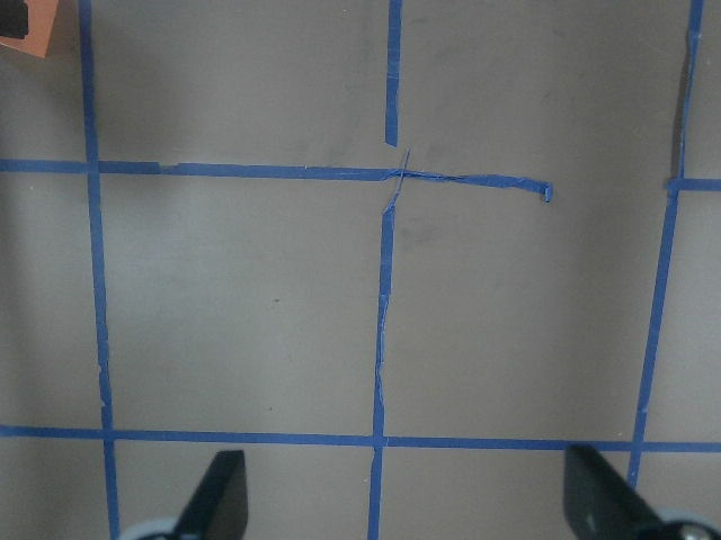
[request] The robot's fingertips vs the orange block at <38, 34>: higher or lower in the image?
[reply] lower
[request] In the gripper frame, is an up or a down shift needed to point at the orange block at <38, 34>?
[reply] up
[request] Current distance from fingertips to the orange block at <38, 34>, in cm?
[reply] about 43.1 cm
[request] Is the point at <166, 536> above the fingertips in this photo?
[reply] no
